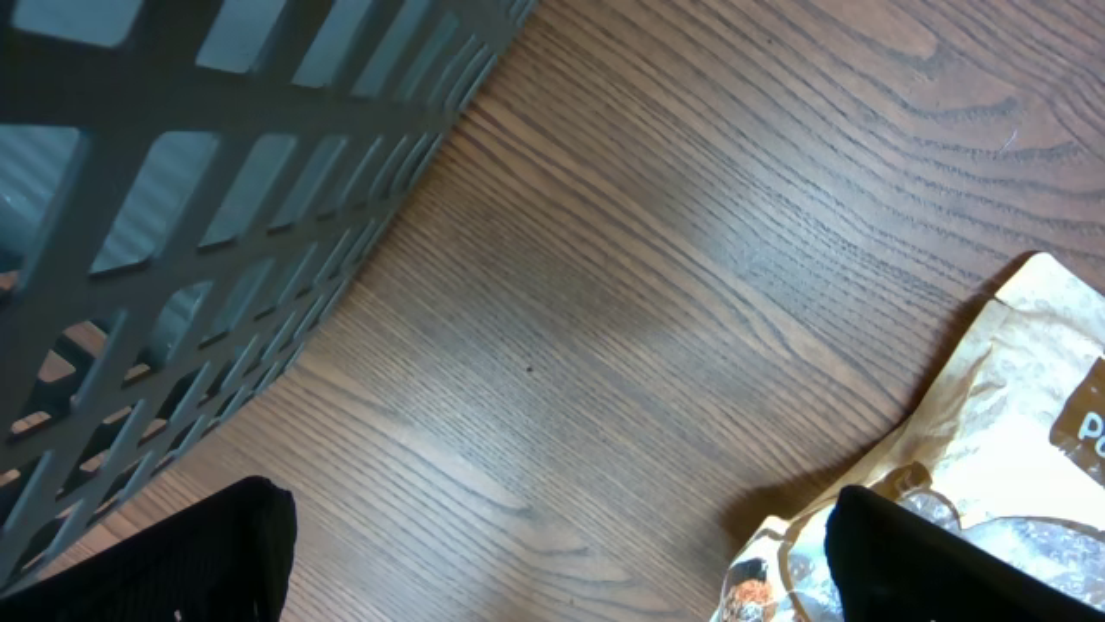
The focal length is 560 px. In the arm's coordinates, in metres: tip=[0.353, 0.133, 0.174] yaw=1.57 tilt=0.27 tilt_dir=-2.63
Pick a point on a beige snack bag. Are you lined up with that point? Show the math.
Beige snack bag: pixel (988, 463)
Spot straight below the gripper: (603, 300)
Gap right in the image: about 0.163 m
Gap up in the image: about -0.057 m
Image right, in the arm's axes = (cos(yaw), sin(yaw)) = (cos(1.57), sin(1.57)) = (0.001, 1.000)
Image up, in the arm's axes = (-sin(yaw), cos(yaw)) = (-1.000, 0.001)
Move = gap right * image right + gap up * image up = 0.163 * (0.001, 1.000) + (-0.057) * (-1.000, 0.001) = (0.057, 0.163) m
Target = tip + move = (0.353, 0.133) + (0.057, 0.163) = (0.410, 0.296) m
Length of the move = sqrt(0.057^2 + 0.163^2) = 0.173 m
Lined up (within 0.02 m)? 0.173 >= 0.02, so no
